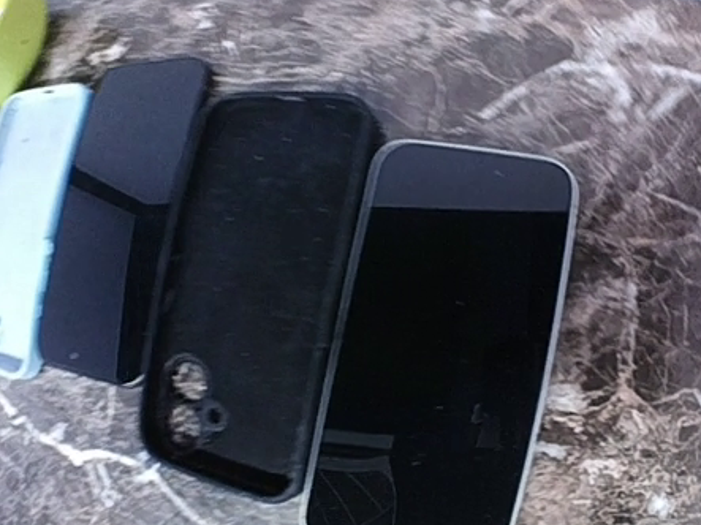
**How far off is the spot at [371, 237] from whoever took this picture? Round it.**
7 in

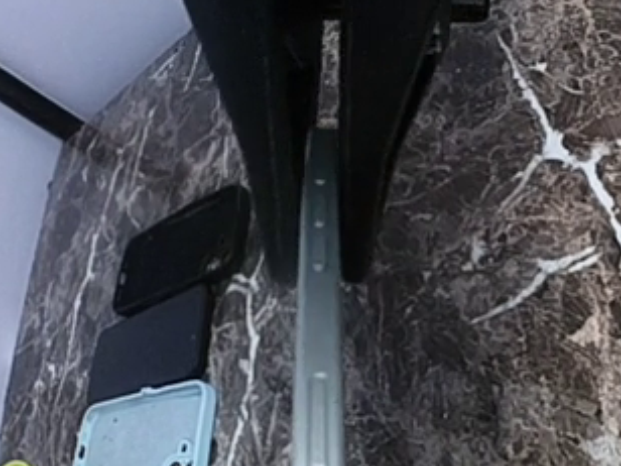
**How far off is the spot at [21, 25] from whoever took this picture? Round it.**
33 in

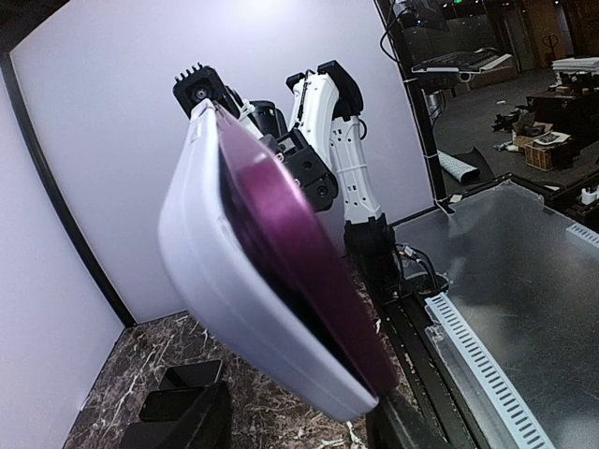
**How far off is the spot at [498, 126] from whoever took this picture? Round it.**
134 in

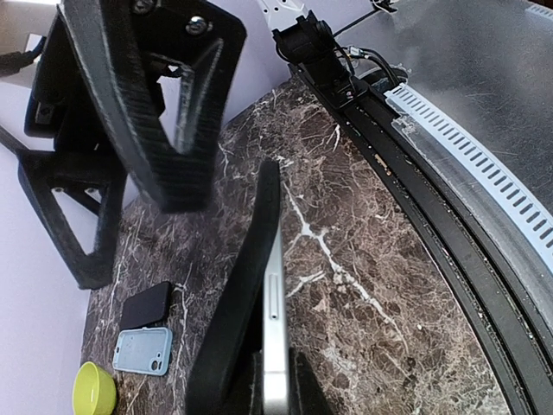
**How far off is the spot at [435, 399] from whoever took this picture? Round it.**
7 in

